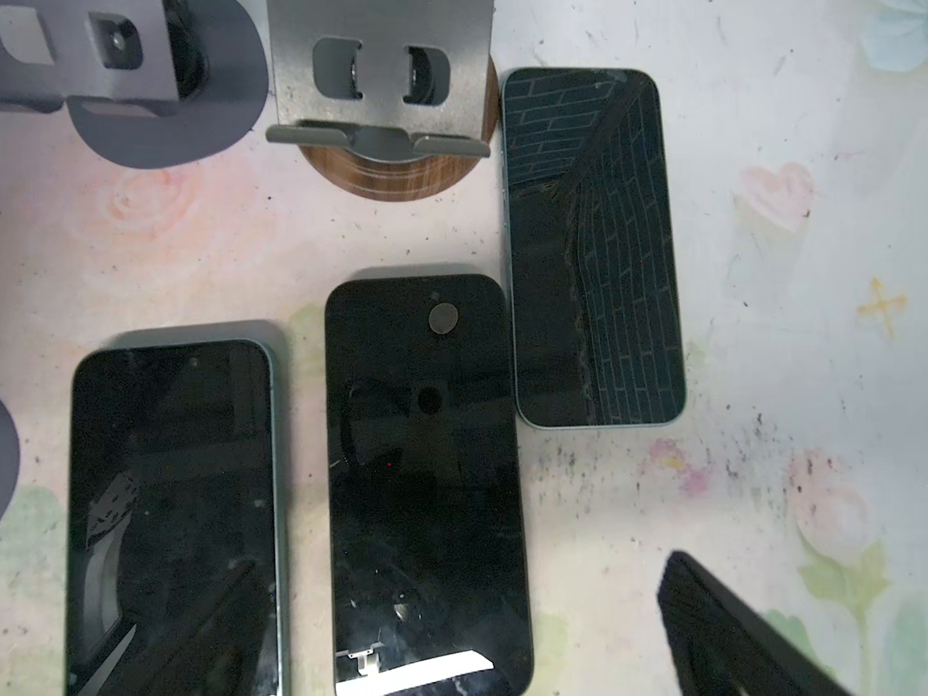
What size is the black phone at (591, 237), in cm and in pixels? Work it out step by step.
True span: about 14.7 cm
Opposite edges: (582, 69), (603, 426)
Span in pixels = sqrt((603 - 582)^2 + (426 - 69)^2) = 358 px
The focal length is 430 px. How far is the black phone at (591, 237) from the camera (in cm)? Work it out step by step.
Distance from the camera = focal length * true span / span in pixels = 430 * 14.7 / 358 = 17.7 cm
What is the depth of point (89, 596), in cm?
14.8
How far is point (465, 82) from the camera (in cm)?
14.1
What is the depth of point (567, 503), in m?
0.17
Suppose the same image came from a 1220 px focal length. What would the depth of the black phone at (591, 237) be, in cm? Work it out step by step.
Distance from the camera = focal length * true span / span in pixels = 1220 * 14.7 / 358 = 50.1 cm
